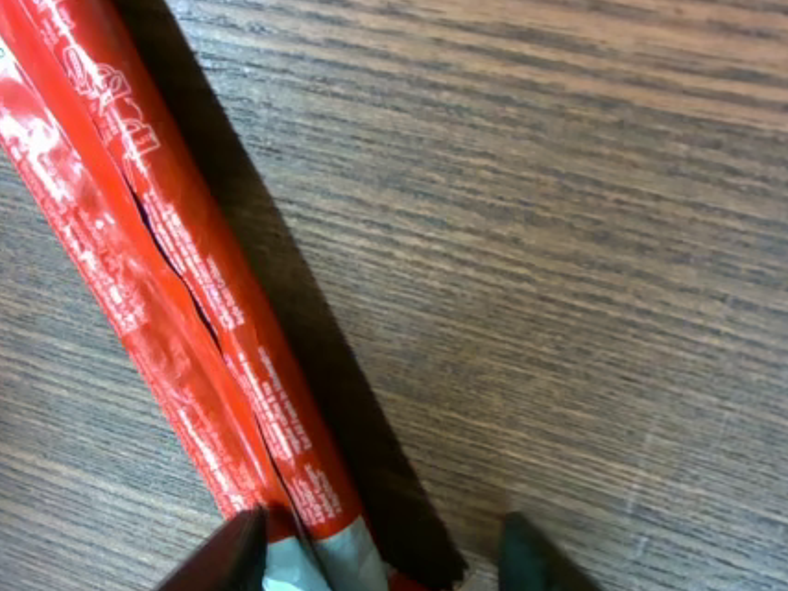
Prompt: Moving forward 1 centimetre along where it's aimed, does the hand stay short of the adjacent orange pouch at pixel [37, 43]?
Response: Yes.

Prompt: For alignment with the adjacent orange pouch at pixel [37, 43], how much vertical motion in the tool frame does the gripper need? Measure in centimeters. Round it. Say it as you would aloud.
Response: Up: seven centimetres.

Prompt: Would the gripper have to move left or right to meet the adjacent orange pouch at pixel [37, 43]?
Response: Left.

